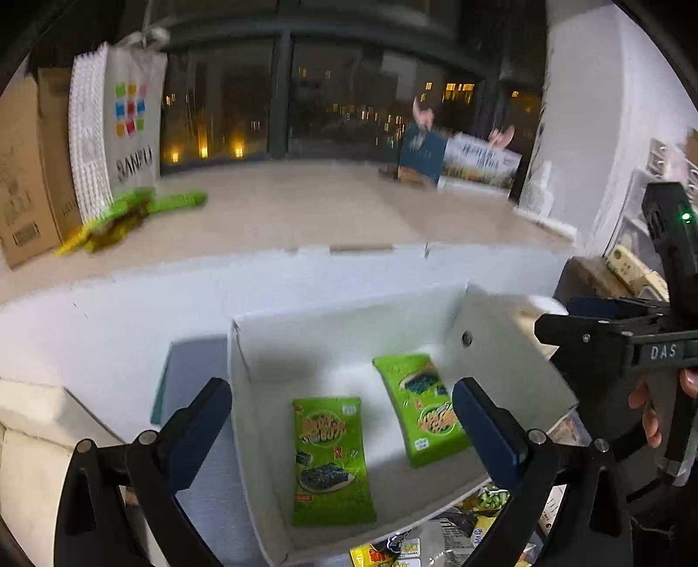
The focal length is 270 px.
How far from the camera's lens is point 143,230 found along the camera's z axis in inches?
13.15

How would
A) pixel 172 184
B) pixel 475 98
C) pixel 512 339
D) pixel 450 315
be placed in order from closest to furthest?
pixel 512 339 → pixel 450 315 → pixel 172 184 → pixel 475 98

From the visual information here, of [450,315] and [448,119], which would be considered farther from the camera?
[448,119]

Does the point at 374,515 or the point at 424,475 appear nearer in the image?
the point at 374,515

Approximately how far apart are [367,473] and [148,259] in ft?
1.179

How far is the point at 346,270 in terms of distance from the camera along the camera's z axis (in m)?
0.345

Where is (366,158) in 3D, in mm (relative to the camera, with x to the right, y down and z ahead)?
(71, -467, 779)

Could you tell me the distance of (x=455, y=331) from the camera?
0.351 metres

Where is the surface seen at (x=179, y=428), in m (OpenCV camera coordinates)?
(-0.054, 0.041, 0.069)

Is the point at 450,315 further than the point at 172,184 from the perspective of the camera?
No

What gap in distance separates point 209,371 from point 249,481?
0.712 feet

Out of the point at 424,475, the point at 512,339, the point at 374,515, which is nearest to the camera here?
the point at 374,515

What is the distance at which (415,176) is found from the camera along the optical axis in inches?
23.58

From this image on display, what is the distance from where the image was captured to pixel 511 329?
25.9 cm

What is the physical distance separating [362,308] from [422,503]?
21.5 centimetres

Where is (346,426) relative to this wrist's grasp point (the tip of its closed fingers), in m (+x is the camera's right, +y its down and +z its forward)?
(0.003, 0.097, 0.134)

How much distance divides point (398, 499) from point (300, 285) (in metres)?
0.275

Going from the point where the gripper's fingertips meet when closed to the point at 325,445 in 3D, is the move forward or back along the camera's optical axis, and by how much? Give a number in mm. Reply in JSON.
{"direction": "forward", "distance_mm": 115}

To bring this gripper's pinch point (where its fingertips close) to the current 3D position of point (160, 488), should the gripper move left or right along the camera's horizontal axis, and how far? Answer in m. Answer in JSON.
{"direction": "left", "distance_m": 0.047}

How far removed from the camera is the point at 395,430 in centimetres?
27.0

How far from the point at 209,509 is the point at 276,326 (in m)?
0.208

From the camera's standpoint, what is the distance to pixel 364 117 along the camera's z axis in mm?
687

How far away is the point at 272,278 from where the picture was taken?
0.323m

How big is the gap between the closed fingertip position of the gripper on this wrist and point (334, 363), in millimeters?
190

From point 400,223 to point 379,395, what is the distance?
25.7 cm

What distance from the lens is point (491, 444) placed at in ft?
0.232

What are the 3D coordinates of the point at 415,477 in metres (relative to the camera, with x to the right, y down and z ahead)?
(0.073, 0.180, 0.227)
